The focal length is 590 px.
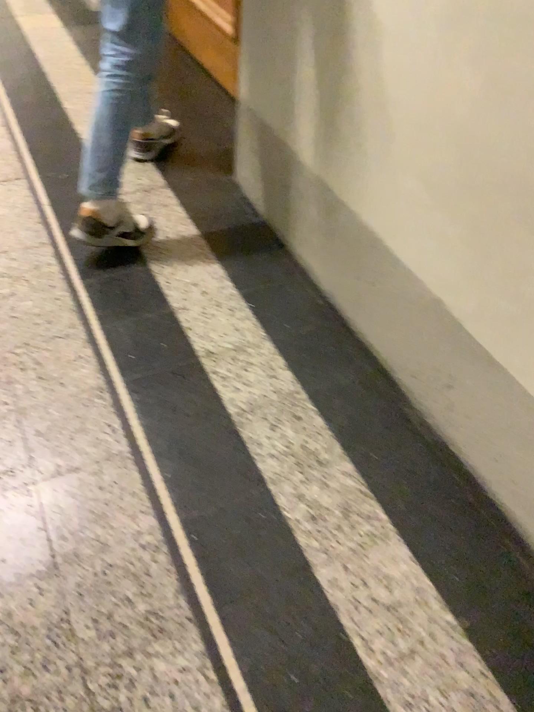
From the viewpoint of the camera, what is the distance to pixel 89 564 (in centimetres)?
112

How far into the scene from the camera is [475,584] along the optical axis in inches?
45.4

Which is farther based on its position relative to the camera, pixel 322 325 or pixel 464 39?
pixel 322 325

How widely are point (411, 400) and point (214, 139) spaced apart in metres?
1.42

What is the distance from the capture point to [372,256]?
1.51m

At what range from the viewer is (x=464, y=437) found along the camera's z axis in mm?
1345

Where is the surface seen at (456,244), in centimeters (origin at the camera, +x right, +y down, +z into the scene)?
(38, -21, 119)

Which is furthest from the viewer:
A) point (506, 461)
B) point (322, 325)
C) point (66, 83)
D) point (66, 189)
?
point (66, 83)

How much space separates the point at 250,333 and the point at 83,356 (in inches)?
17.1

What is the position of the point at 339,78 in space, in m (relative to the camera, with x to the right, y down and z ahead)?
(0.18, -0.66, 1.44)

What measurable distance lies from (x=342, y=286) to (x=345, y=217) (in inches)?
8.0

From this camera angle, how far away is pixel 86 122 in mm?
2361

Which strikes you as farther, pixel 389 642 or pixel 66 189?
pixel 66 189

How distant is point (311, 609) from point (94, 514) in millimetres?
464

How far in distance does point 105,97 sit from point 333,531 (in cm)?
120

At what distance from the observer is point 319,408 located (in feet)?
4.68

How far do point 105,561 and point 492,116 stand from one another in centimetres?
107

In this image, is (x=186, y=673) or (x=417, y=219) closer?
(x=186, y=673)

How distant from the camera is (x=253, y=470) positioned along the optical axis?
1.29 metres

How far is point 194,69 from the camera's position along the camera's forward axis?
268 centimetres

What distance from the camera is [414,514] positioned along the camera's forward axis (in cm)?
125

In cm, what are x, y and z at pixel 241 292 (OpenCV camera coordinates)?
(-7, -16, 171)

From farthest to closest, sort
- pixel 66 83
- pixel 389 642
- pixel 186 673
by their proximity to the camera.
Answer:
pixel 66 83 → pixel 389 642 → pixel 186 673
